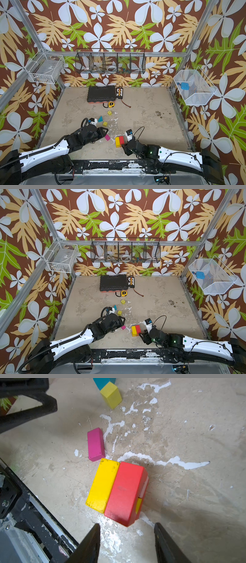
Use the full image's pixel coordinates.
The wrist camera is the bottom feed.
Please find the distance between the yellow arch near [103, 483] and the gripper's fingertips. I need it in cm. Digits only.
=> 5.1
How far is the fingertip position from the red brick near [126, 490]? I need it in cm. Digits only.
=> 3.4
